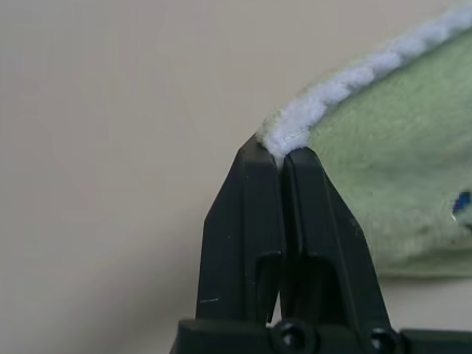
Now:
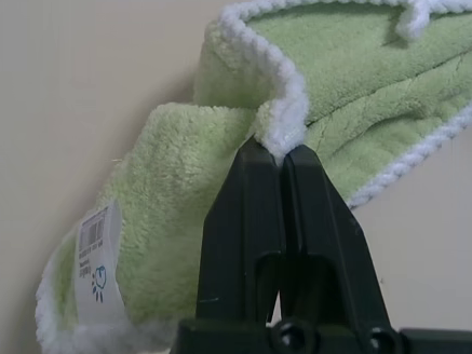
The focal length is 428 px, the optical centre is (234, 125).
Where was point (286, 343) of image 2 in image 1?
on the gripper
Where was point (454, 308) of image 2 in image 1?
out of view
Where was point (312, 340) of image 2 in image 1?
on the gripper
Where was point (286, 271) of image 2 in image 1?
on the gripper
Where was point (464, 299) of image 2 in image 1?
out of view
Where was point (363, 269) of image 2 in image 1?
on the gripper
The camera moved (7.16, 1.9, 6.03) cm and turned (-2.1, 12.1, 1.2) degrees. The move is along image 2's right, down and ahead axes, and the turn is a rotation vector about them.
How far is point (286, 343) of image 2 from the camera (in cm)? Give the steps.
In image 1: it moves with the camera, so can't triangulate
Depth by eye ≈ 6.1 cm
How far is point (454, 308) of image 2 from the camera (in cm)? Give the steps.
In image 1: out of view, so can't triangulate
Depth by eye ≈ 18.1 cm
